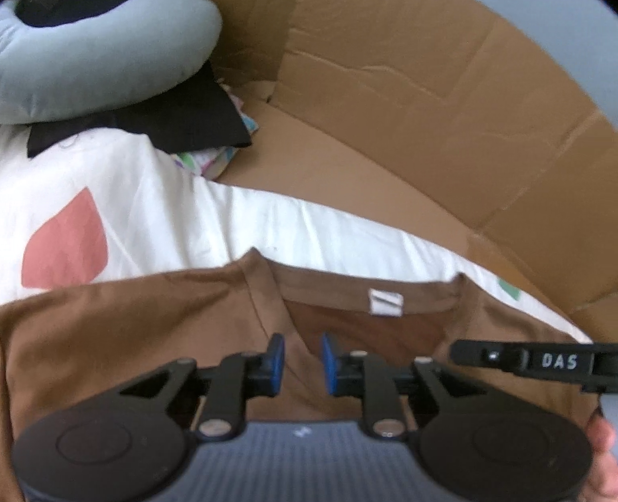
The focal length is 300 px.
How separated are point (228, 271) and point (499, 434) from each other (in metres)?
0.172

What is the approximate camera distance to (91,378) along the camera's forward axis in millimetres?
131

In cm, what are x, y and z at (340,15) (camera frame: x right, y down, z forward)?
(3.1, -23.7, 23.5)

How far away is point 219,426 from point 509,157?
13.74 inches

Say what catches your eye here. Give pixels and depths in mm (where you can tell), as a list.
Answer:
- black cloth [177, 120]: 221 mm
- brown T-shirt [117, 336]: 145 mm
- white sheet [305, 228]: 223 mm
- grey-blue ring cushion [85, 60]

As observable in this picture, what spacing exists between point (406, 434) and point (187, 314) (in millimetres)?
154

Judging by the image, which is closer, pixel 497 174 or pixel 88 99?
pixel 88 99

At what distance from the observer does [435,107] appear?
10.65 inches

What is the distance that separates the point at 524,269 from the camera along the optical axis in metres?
0.329

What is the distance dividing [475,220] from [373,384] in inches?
12.76

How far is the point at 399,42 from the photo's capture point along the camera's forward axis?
0.237 m

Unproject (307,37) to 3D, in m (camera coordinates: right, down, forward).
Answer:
(-0.001, -0.230, 0.266)

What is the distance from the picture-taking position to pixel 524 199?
11.48 inches

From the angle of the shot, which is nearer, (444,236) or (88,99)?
(88,99)

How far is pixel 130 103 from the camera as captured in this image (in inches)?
7.52

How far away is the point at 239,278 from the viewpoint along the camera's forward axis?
0.632 feet

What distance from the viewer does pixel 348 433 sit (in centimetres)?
5.7

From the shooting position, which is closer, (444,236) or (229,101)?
(229,101)
